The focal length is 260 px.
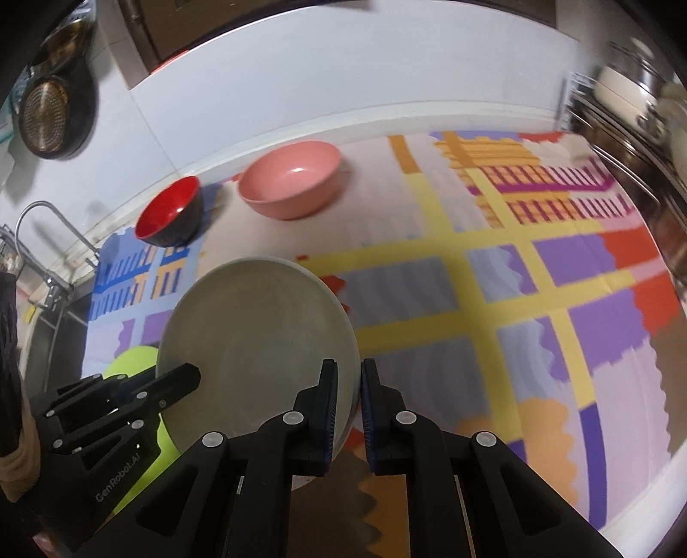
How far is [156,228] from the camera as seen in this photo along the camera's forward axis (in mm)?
316

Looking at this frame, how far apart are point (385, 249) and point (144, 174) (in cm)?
44.6

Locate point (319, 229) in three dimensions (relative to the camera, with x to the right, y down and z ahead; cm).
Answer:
(-3.1, -7.3, 28.7)

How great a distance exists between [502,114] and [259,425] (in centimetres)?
53.8

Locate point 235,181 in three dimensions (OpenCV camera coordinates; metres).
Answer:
(-0.178, -0.182, 0.367)

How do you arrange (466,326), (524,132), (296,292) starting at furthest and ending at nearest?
(524,132)
(466,326)
(296,292)

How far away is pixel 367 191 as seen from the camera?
0.31 meters

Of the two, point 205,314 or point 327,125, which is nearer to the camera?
point 205,314

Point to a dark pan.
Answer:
[47, 116]

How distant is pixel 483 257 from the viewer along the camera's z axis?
23.4 cm

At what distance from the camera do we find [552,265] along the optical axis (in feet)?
0.70

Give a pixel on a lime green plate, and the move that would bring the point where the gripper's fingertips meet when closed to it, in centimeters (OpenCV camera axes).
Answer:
(129, 361), offset (-25.2, 3.9, 9.1)

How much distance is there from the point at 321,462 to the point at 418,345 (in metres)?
0.15

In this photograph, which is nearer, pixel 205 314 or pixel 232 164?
pixel 205 314

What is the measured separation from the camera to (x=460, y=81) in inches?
11.15

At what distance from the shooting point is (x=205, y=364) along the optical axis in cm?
15.5

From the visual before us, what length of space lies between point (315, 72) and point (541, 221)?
0.35 m

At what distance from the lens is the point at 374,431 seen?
0.07 meters

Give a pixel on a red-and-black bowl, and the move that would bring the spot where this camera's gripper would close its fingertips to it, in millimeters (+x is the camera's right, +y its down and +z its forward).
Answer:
[170,213], offset (-276, -164, 200)

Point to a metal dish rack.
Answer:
(621, 159)

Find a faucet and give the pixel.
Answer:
(60, 284)

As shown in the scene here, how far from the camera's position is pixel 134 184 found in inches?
13.49

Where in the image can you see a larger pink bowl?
(292, 180)
